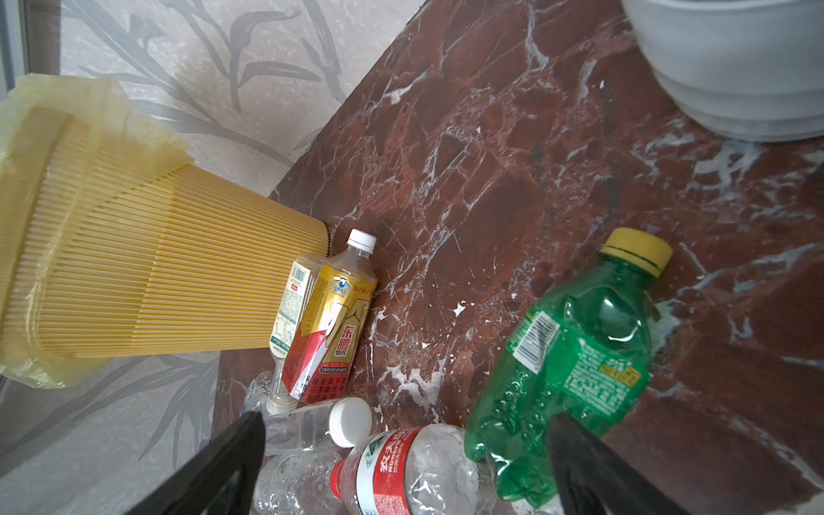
Question: To aim the TCP right at the yellow cap, is that up or down in the image?
Answer: up

Question: How far are the pincers' tips from the green bottle (mm)?
Answer: approximately 124 mm

Question: Left or right: where is the yellow cap relative to the jaws?
Answer: right

Question: What's the along-axis gap between the gripper tips and the yellow cap (mm)?
Answer: approximately 83 mm

